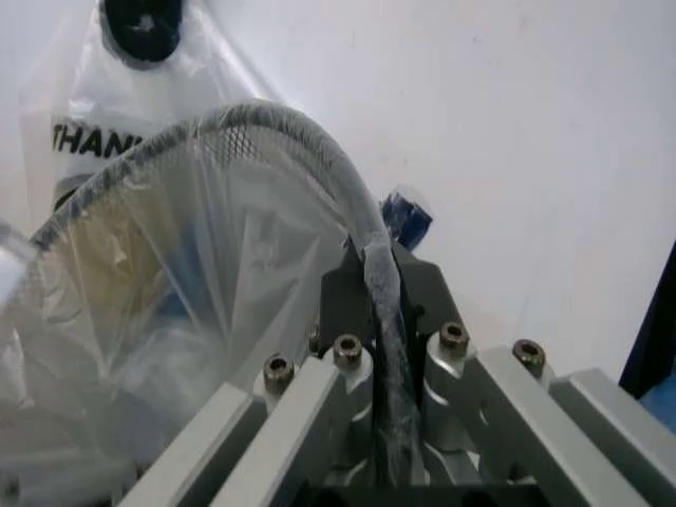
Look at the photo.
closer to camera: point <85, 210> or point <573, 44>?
Point <85, 210>
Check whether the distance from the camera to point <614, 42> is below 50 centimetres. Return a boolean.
True
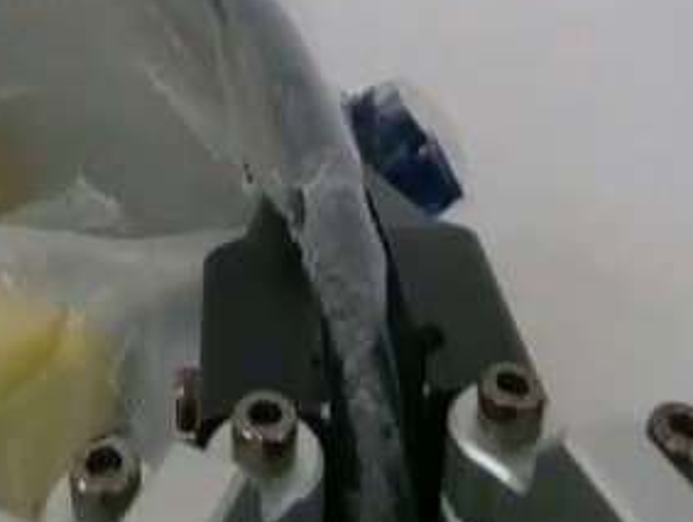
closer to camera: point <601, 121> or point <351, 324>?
Point <351, 324>
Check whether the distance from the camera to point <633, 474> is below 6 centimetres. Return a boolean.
False
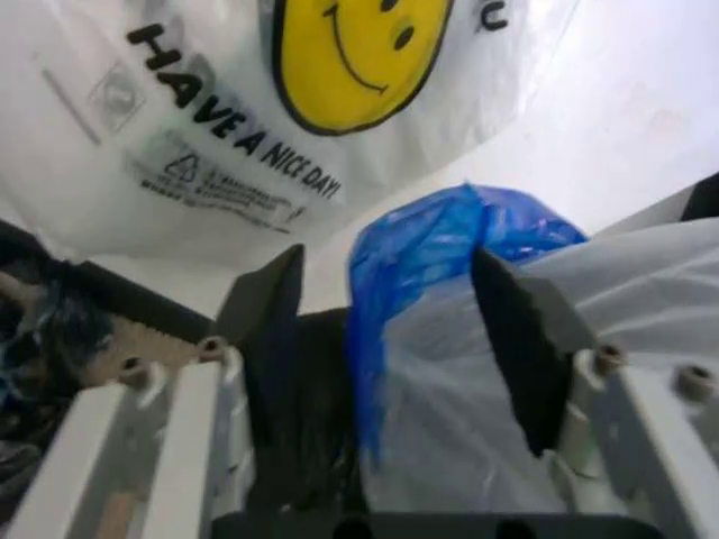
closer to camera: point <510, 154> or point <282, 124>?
Point <282, 124>
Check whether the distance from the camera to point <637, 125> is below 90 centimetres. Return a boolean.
True
